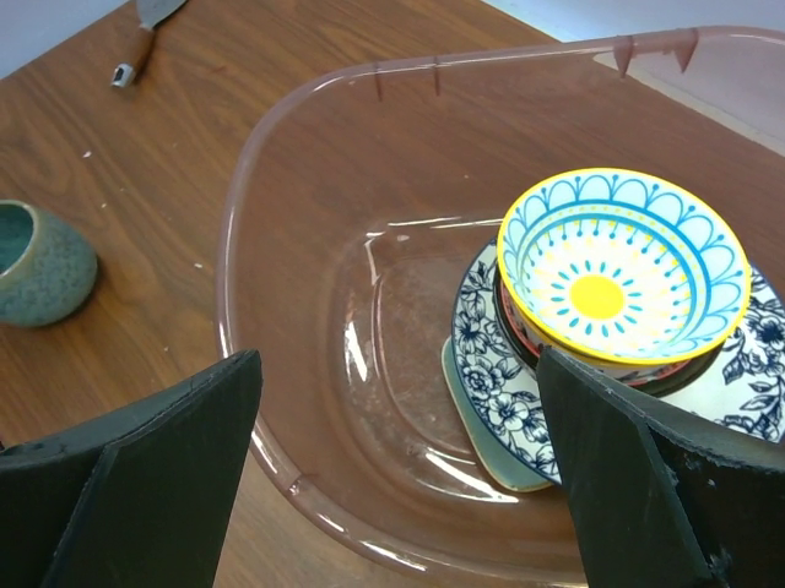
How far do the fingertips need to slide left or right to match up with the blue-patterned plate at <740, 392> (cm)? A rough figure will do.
My estimate is 21 cm right.

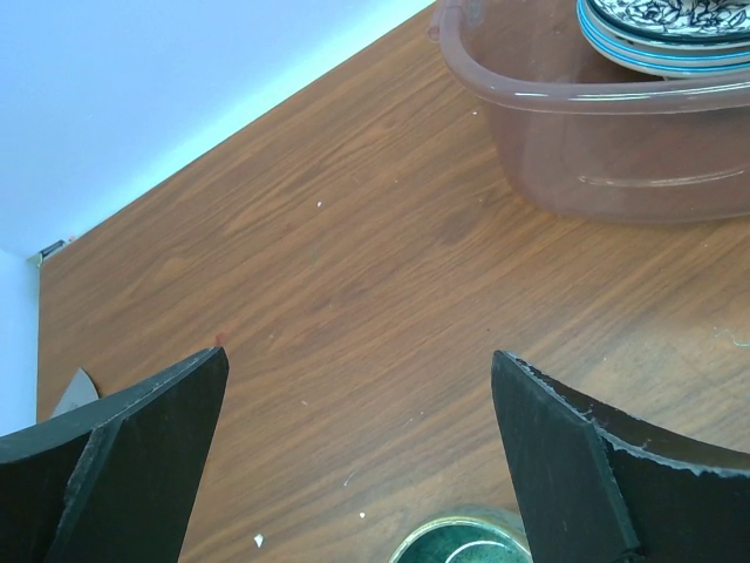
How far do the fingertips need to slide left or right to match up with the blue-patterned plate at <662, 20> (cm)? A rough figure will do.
My estimate is 23 cm right.

